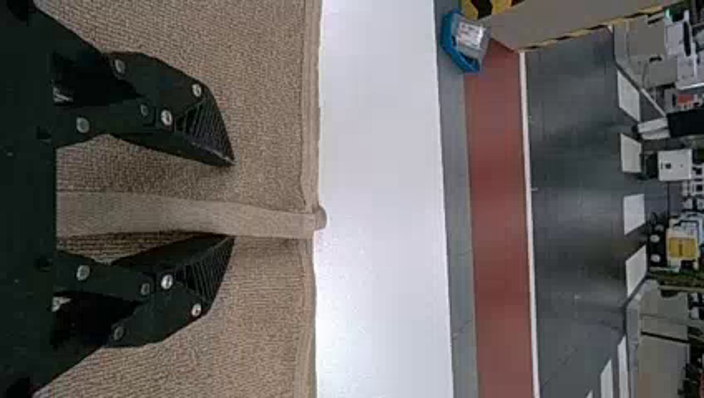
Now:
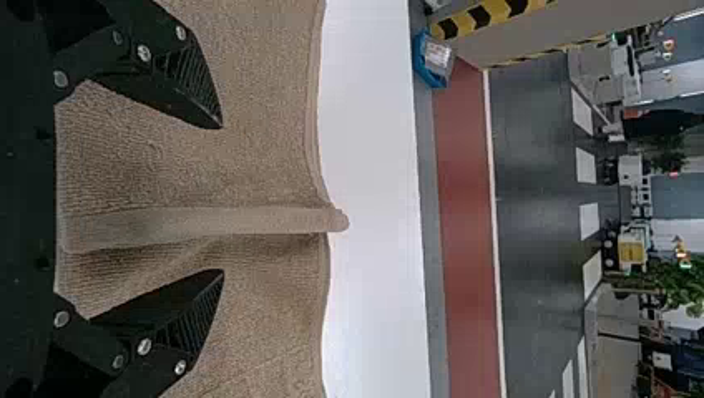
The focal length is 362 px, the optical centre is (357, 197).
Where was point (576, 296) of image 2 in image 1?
[618, 293]
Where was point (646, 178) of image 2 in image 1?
[701, 168]
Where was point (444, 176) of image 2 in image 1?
[475, 165]
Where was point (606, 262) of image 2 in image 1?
[652, 258]
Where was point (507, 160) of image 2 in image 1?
[544, 148]
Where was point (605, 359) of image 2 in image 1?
[648, 359]
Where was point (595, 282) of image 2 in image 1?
[639, 279]
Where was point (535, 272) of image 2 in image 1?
[573, 267]
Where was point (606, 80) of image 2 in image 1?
[658, 61]
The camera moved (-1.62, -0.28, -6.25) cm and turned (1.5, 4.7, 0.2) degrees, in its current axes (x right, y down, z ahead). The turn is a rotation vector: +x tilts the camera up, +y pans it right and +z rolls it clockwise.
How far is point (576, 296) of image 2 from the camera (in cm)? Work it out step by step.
In image 1: (618, 293)
Lens distortion: small
Corrected for the turn = (618, 293) rotated by (-1.5, -4.7, -0.2) degrees = (577, 297)
Parallax in x = 577 - 576 = 1 px, too small to triangulate
Depth by eye: about 525.4 cm
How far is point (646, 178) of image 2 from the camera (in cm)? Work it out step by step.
In image 1: (701, 168)
Lens distortion: small
Corrected for the turn = (701, 168) rotated by (-1.5, -4.7, -0.2) degrees = (648, 178)
Parallax in x = 648 - 646 = 2 px, too small to triangulate
Depth by eye: about 1258.6 cm
